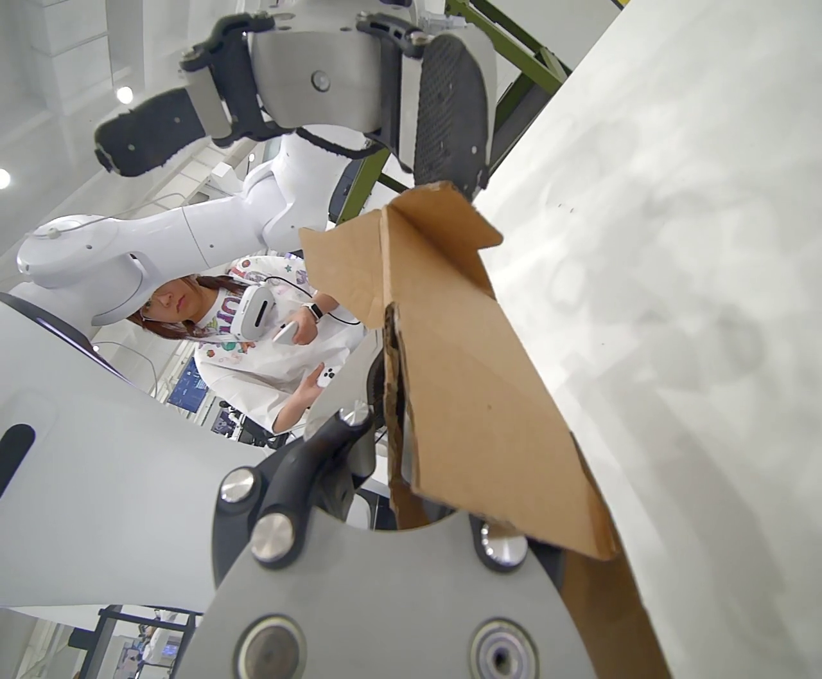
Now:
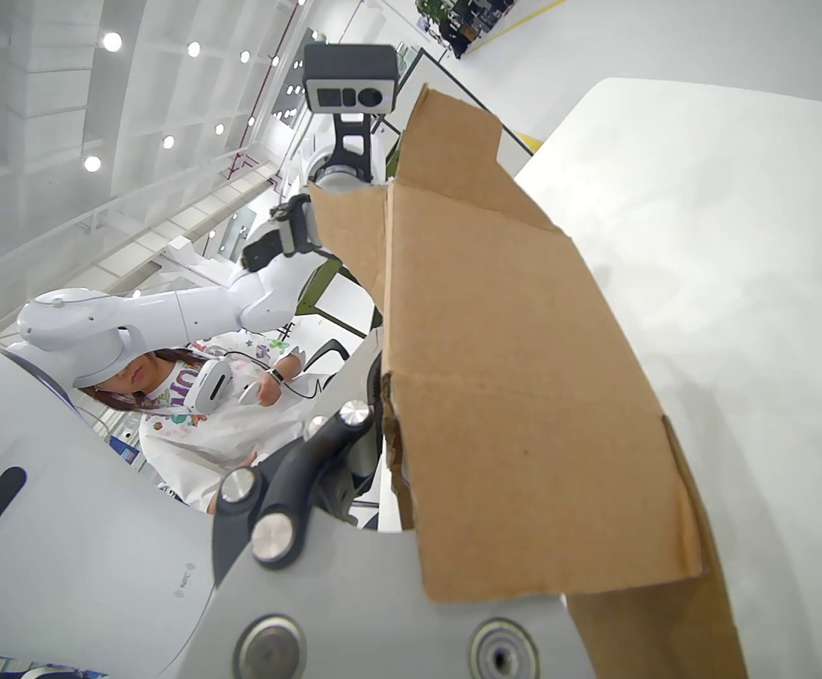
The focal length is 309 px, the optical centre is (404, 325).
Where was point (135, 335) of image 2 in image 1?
[147, 263]
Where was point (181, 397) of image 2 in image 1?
[227, 325]
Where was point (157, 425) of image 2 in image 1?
[209, 353]
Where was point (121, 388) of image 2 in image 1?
[168, 317]
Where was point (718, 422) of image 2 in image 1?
out of view
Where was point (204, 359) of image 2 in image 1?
[245, 285]
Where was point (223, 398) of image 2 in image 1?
[268, 325]
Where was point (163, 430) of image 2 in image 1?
[216, 357]
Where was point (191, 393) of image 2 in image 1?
[235, 320]
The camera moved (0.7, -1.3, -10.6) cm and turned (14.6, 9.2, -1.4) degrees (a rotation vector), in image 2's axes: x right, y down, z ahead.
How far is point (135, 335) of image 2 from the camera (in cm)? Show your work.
In image 1: (147, 263)
Lens distortion: too large to triangulate
Depth by eye ≈ 45.6 cm
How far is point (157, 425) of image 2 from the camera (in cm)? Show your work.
In image 1: (209, 353)
Lens distortion: too large to triangulate
Depth by eye ≈ 76.0 cm
